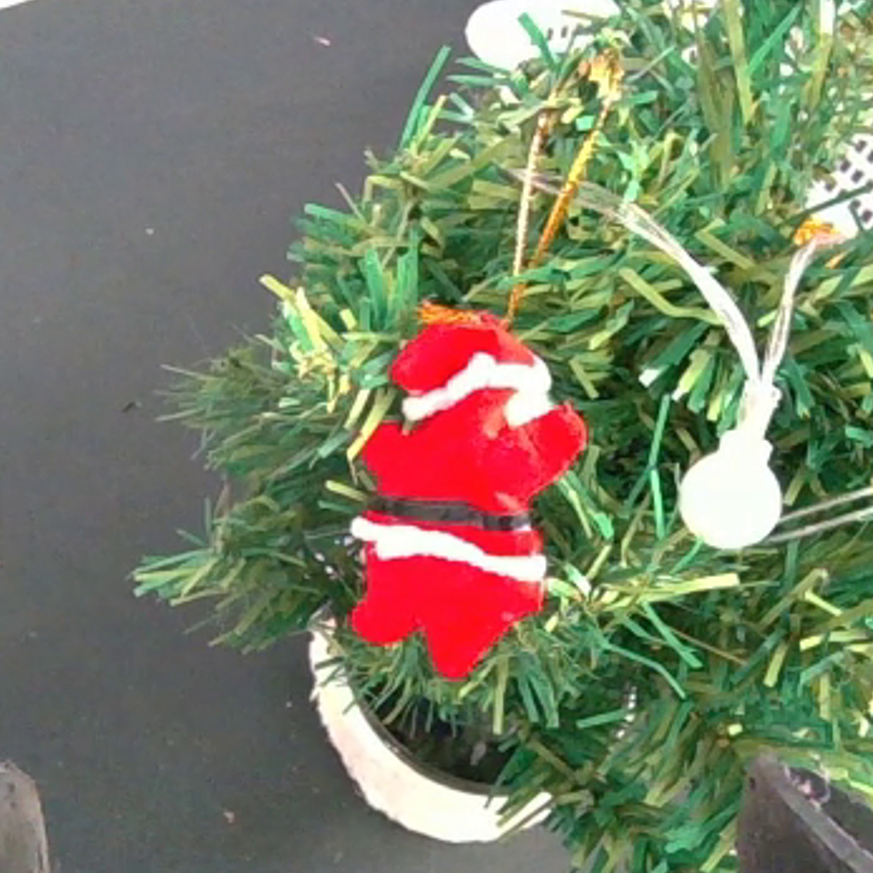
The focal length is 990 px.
How far forward, along the gripper's axis, is the red Santa near (446,532) from the tips of the jaws in m?
=> 0.065
How far ahead along the tool axis is the white ball from the TCP in m?
=> 0.063
Which way is the white ball from the gripper, left or right?
=> right
What's the lateral misalignment of the red Santa near (446,532) relative to the jaws in m? Use signs: + is right.
=> +0.007
